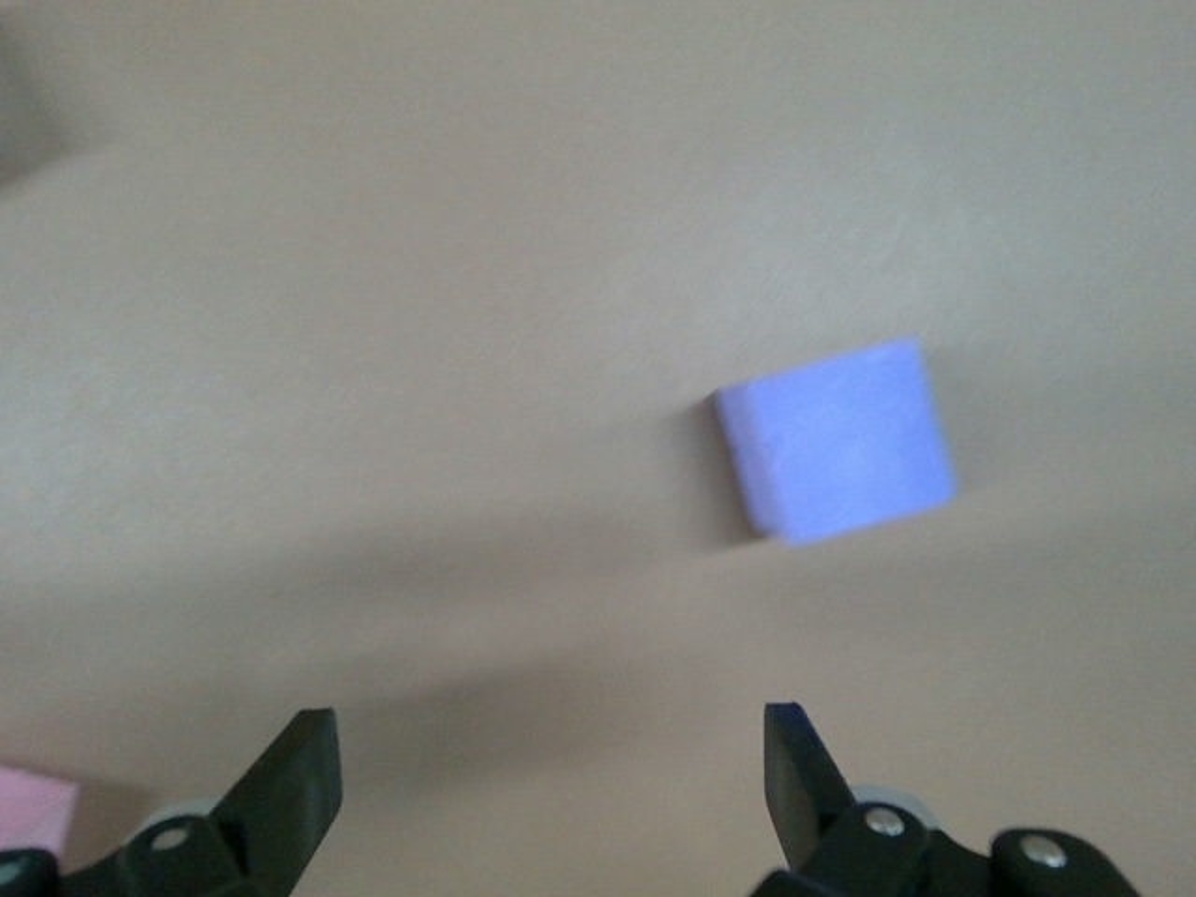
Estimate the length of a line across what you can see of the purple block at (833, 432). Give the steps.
True size ≈ 5.7 cm
Opposite edges: (814, 363), (860, 528)
Size in the image = √((860 - 814)² + (528 - 363)²) = 171 px
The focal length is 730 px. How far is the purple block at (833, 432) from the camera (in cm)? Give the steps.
Depth = focal length · true size / size in the image = 730 · 5.7 / 171 = 24.3 cm
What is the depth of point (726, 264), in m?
0.30
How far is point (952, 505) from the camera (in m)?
0.30
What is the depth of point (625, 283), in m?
0.30
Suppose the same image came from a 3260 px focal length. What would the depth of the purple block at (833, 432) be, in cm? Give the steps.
Depth = focal length · true size / size in the image = 3260 · 5.7 / 171 = 108.7 cm
